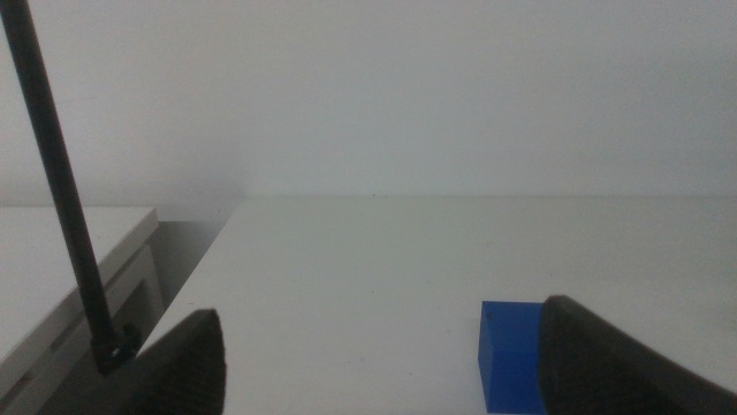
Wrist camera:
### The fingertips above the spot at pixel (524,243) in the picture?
No.

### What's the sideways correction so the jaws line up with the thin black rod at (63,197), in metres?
My estimate is 0.257 m to the left.

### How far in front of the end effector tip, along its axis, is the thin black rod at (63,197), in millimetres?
Roughly 314 mm.

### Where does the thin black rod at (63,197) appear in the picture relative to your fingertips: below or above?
In the picture, the thin black rod at (63,197) is above the fingertips.

